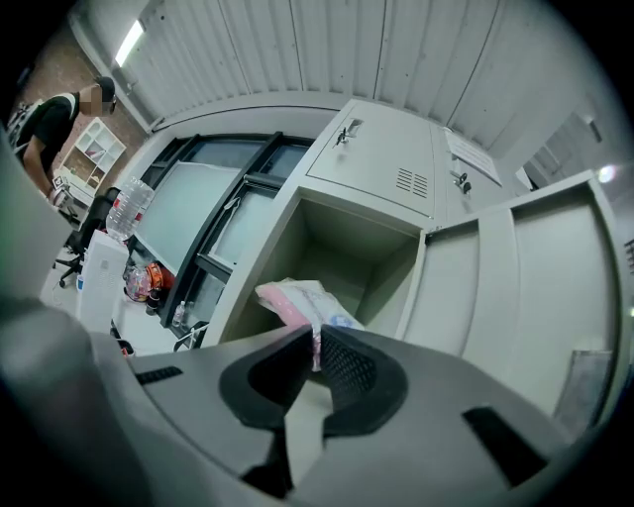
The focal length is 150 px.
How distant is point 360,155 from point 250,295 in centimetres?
36.0

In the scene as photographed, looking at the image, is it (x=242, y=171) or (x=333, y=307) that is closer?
(x=333, y=307)

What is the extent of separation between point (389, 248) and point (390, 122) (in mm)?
376

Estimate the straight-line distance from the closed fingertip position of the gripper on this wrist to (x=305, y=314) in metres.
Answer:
0.020

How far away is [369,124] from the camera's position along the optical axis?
1.077ft

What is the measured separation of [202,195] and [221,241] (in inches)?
26.88

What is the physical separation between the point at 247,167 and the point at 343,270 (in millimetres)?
1300

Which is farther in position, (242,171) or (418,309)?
(242,171)

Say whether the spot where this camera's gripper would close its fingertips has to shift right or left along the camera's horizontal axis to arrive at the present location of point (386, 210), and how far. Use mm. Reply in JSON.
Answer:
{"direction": "right", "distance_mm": 129}

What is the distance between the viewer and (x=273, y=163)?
4.640 ft

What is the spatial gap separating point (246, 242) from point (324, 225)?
0.871 m

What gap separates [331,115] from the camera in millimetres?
1078

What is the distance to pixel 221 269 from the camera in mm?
978

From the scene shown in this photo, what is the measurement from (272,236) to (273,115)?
176.3cm

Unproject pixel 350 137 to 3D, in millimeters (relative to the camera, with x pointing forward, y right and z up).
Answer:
(310, 82, 280)

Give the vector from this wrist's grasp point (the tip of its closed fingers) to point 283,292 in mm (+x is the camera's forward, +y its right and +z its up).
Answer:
(36, -25, 12)

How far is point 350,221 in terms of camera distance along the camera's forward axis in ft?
1.158

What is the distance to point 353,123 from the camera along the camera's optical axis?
13.06 inches

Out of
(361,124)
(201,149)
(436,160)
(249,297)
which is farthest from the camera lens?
(201,149)

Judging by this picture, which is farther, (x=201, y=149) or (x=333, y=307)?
(x=201, y=149)

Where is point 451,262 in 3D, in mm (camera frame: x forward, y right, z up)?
(164, 184, -16)

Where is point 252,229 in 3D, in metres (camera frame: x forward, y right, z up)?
(1.125, -0.512, 0.175)

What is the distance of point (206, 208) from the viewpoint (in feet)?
4.058

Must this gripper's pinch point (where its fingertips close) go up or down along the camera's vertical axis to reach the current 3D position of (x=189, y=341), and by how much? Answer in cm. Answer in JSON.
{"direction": "down", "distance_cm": 40.3}

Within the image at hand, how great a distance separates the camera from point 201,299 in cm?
106.0

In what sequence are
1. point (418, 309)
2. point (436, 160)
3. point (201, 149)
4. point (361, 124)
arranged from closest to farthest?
point (418, 309), point (436, 160), point (361, 124), point (201, 149)

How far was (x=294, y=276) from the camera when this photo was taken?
23.64 inches
